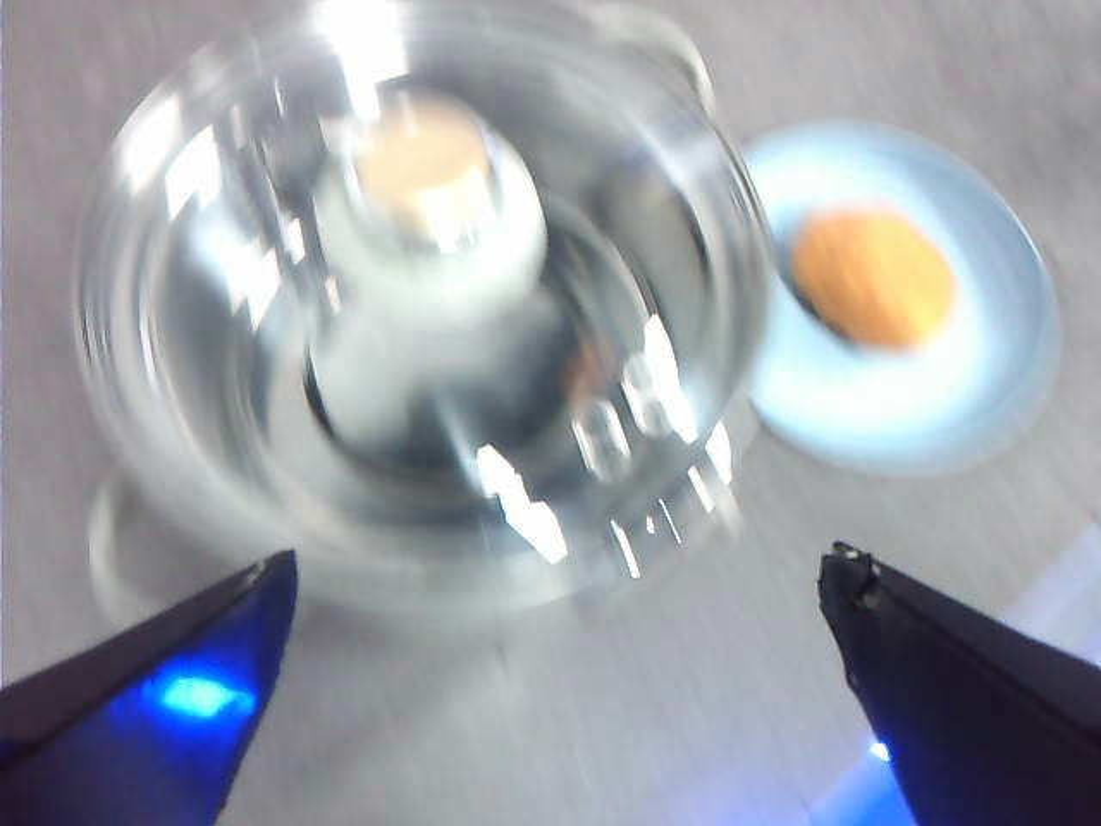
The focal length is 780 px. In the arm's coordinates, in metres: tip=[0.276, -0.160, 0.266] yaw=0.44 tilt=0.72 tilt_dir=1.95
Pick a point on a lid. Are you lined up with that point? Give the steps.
Lid: at (432, 293)
Where the gripper would land if lowered vertically: (538, 660)
Offset right in the image ≈ -0.038 m
Offset up in the image ≈ 0.105 m
Image right, in the arm's axes = (cos(yaw), sin(yaw)) = (cos(0.44), sin(0.44)) = (0.905, 0.426)
Image up, in the arm's axes = (-sin(yaw), cos(yaw)) = (-0.426, 0.905)
Move = offset right * image right + offset up * image up = -0.038 * (0.905, 0.426) + 0.105 * (-0.426, 0.905) = (-0.079, 0.079) m
Target = tip + move = (0.276, -0.160) + (-0.079, 0.079) = (0.197, -0.081) m
Length of the move = sqrt((-0.079)^2 + 0.079^2) = 0.112 m
Lined up (within 0.02 m)? 0.112 >= 0.02, so no
